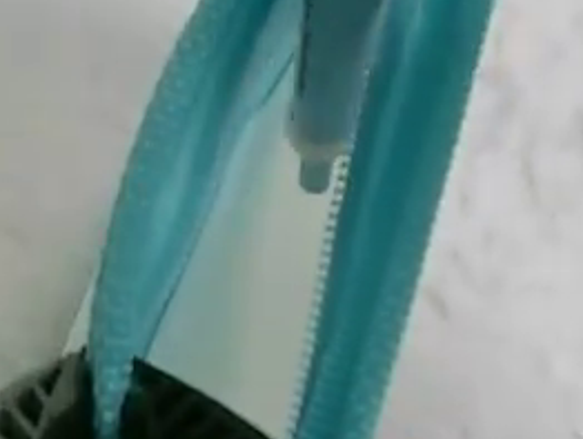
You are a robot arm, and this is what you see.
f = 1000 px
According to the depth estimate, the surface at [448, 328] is 0.31 m from the camera.
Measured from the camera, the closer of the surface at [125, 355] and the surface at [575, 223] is the surface at [125, 355].
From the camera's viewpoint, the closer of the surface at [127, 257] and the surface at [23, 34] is the surface at [127, 257].
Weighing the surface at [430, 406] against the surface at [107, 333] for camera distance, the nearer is the surface at [107, 333].
